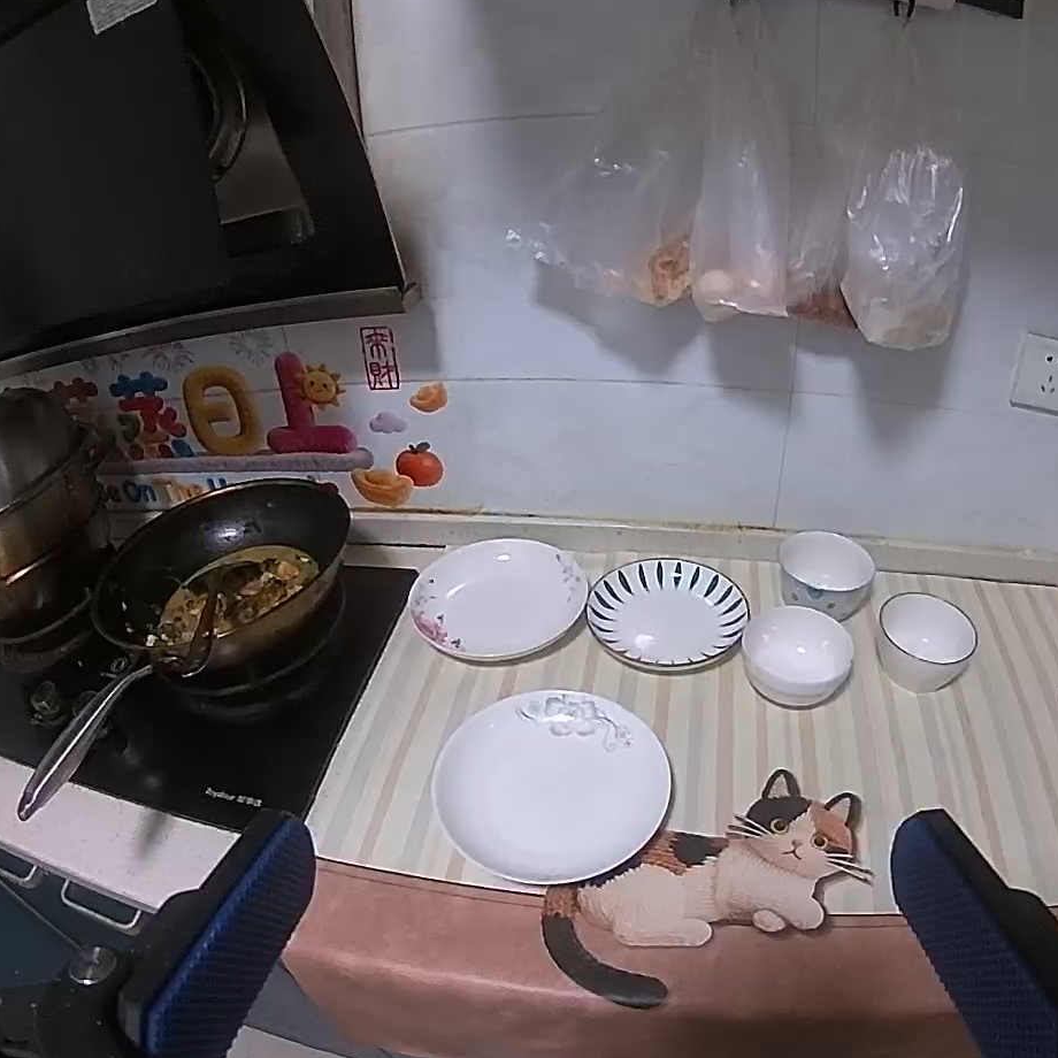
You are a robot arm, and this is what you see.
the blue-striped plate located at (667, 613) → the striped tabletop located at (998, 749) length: 16.7 inches
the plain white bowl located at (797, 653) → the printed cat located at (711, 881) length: 11.6 inches
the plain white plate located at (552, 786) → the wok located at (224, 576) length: 19.1 inches
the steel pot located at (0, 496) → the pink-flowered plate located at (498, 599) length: 27.0 inches
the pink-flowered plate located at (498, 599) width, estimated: 8.6 inches
